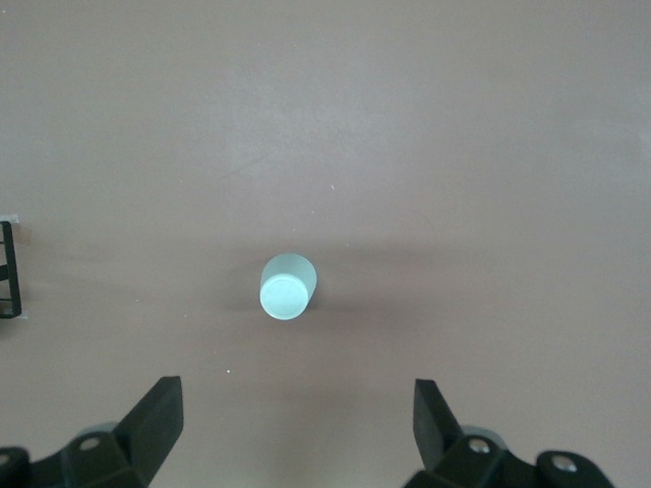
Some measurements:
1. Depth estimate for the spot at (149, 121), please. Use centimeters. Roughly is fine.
50 centimeters
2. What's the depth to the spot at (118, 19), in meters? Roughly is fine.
0.48 meters
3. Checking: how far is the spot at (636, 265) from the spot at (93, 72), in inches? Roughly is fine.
30 inches
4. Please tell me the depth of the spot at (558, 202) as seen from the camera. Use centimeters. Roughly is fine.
53 centimeters
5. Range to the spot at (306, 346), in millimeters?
558 millimeters
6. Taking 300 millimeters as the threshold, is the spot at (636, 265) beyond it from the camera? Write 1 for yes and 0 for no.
1
